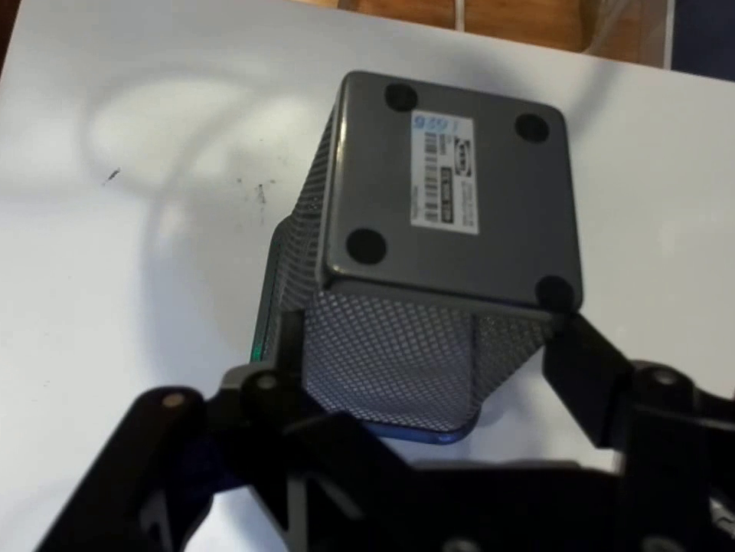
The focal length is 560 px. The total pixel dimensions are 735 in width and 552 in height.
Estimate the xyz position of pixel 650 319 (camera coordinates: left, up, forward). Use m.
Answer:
(-0.138, -0.021, 0.287)

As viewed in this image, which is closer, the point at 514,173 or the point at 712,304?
the point at 514,173

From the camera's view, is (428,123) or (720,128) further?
(720,128)

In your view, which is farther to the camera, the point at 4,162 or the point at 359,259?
the point at 4,162

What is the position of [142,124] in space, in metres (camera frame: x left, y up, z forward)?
(0.110, 0.074, 0.267)

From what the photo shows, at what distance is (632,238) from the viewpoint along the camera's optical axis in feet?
0.960

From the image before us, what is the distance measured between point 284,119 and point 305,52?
3.8cm

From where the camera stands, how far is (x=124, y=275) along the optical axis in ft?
0.836

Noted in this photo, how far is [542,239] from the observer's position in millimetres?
144

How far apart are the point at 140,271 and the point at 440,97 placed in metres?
0.167

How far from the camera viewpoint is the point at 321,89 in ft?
0.927

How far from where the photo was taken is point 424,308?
134 mm

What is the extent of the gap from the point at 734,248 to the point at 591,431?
21.1 centimetres

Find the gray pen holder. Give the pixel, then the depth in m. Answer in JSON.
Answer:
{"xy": [518, 215], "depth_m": 0.145}

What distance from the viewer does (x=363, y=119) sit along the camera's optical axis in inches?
5.81

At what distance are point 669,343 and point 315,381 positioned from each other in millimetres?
194

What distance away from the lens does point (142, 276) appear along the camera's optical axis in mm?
256

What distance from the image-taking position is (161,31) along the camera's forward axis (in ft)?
0.904
